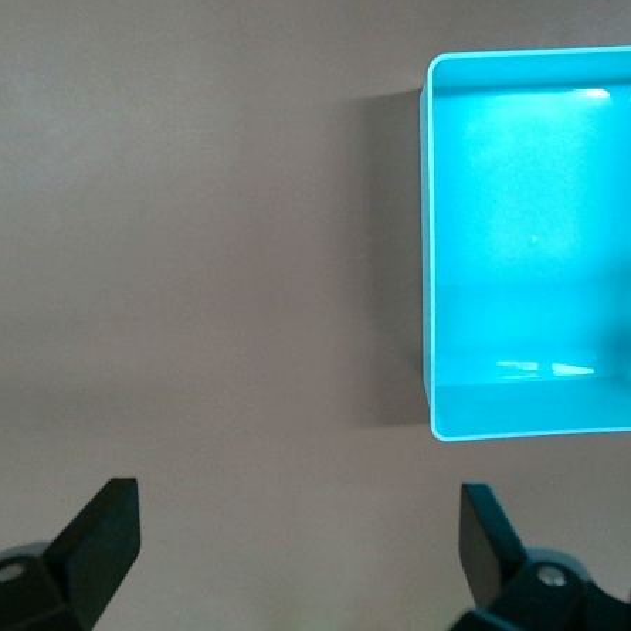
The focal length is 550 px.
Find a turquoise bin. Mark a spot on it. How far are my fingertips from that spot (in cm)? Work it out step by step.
Where the fingertips would meet: at (304, 492), depth ≈ 16.4 cm
Turquoise bin: at (574, 163), depth ≈ 52.6 cm
Ahead = object depth - fingertip depth = 52.6 - 16.4 = 36.2 cm
Right of the fingertips ≈ 23.6 cm
Down from the fingertips ≈ -18.4 cm
Distance = √(ahead² + right² + down²) = √(36.2² + 23.6² + (-18.4)²) = 47.0 cm
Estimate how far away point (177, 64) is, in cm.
50.4
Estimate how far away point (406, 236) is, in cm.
54.1
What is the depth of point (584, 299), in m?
0.56
